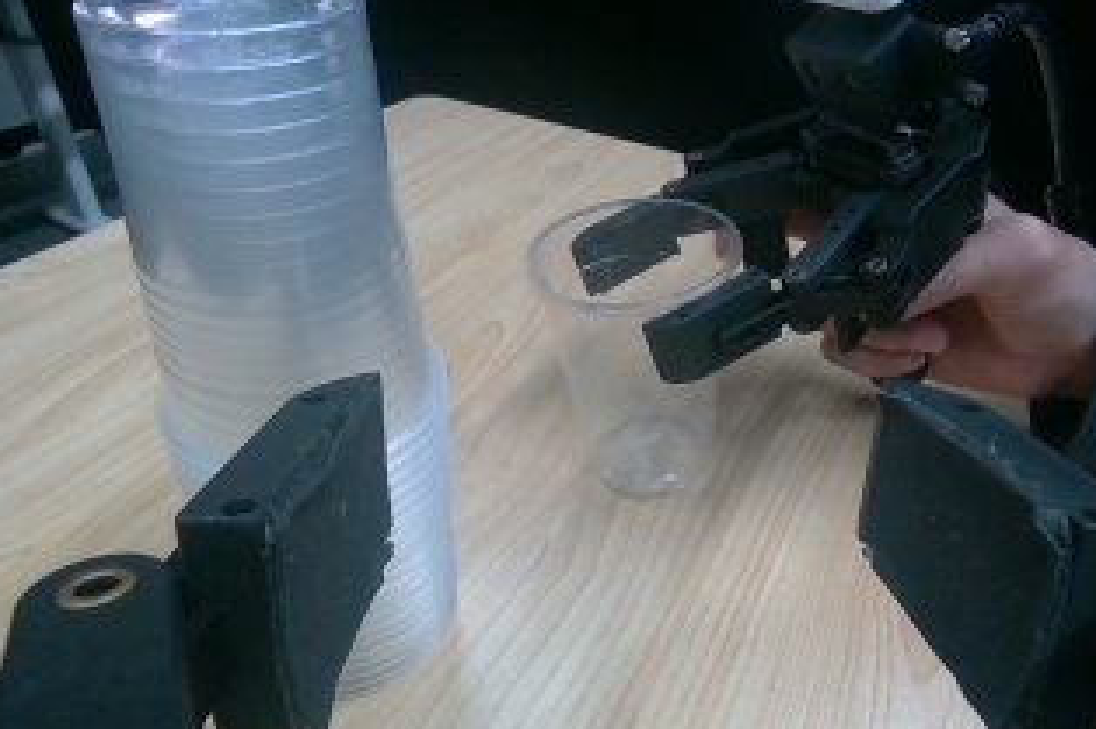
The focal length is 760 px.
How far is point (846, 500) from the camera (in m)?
0.296
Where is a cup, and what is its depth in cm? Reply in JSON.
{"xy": [633, 256], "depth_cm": 28.1}
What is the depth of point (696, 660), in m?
0.237
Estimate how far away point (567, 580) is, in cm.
25.9
